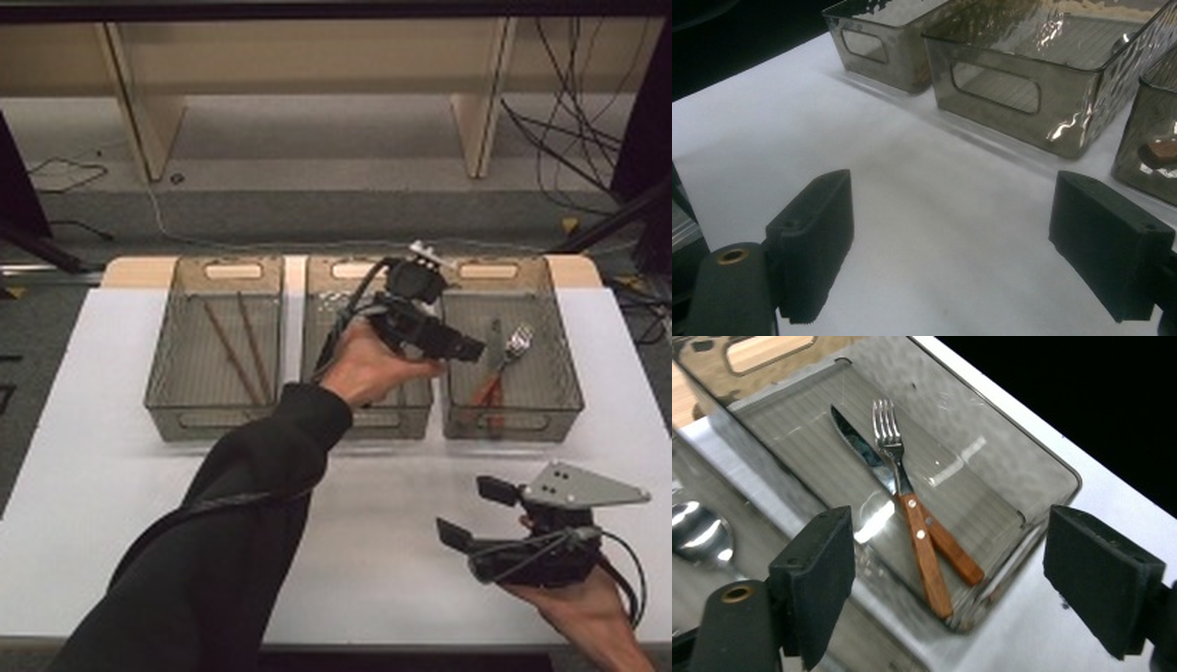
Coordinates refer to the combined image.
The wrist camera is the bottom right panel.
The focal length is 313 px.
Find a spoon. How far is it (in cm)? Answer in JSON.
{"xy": [692, 531], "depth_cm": 20.8}
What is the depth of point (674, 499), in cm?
22.8
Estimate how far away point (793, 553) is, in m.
0.07
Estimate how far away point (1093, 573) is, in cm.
7.9
